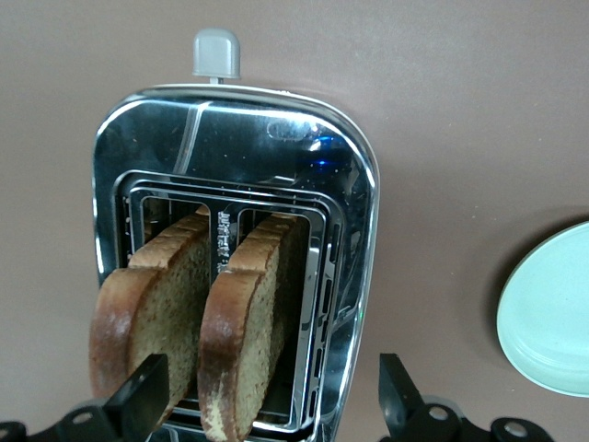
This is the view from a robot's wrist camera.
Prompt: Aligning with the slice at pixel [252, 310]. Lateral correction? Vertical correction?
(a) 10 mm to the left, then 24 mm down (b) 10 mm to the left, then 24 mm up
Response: (b) 10 mm to the left, then 24 mm up

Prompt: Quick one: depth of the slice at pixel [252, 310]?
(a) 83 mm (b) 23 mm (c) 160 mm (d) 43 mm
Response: (c) 160 mm

